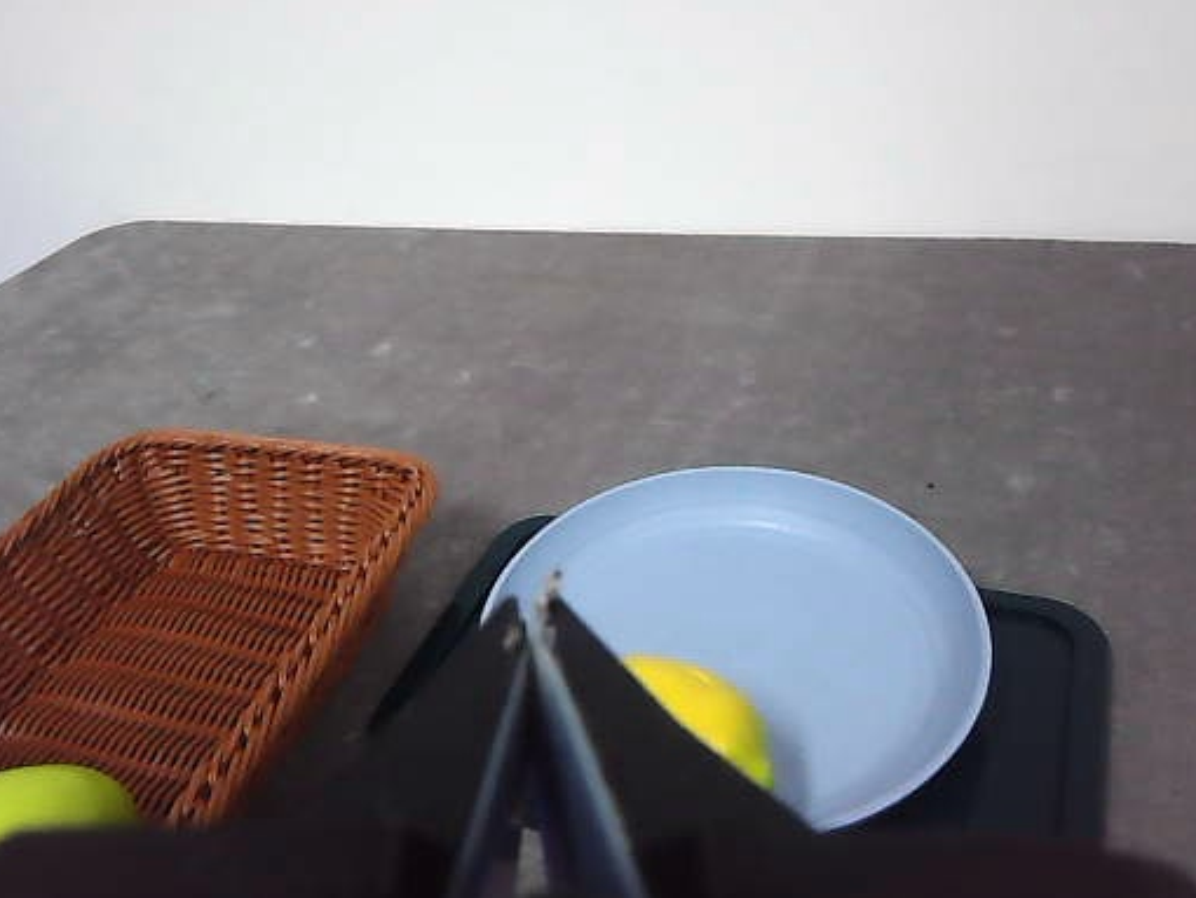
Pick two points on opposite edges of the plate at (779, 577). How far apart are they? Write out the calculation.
True size ≈ 18.5 cm
Edge pixels: (592, 497), (962, 737)
Size in the image = sqrt((962 - 592)^2 + (737 - 497)^2) = 441 px
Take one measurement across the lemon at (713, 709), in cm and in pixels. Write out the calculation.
True size ≈ 5.1 cm
Edge pixels: (647, 654), (768, 755)
Size in the image = sqrt((768 - 647)^2 + (755 - 654)^2) = 158 px
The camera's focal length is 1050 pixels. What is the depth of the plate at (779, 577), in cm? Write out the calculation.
Distance = focal length * true size / size in the image = 1050 * 18.5 / 441 = 44.0 cm
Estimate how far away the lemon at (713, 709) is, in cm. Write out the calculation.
Distance = focal length * true size / size in the image = 1050 * 5.1 / 158 = 33.9 cm
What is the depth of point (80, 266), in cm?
93.3
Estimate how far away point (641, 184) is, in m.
0.789
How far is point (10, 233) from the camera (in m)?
1.076
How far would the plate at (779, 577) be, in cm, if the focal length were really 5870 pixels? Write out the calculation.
Distance = focal length * true size / size in the image = 5870 * 18.5 / 441 = 246.2 cm
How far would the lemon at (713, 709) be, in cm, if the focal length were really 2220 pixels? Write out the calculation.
Distance = focal length * true size / size in the image = 2220 * 5.1 / 158 = 71.7 cm
